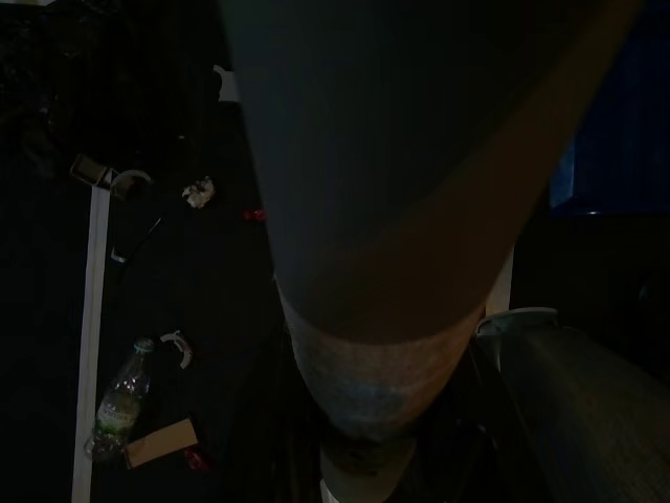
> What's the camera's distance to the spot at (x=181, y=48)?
0.610 metres.
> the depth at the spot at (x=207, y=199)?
0.613 metres.
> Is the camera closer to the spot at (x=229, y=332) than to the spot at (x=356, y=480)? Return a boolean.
False
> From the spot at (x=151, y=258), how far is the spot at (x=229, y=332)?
0.165 metres.
